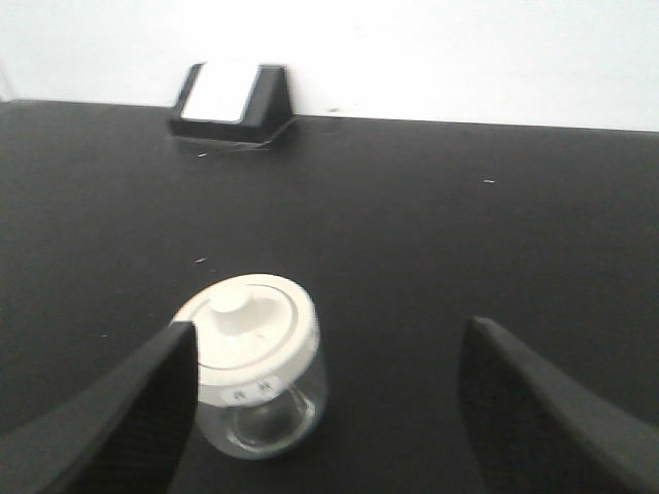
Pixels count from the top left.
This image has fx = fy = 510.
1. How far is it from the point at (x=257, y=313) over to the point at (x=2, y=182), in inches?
21.6
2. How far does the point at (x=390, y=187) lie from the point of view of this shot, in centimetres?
51.3
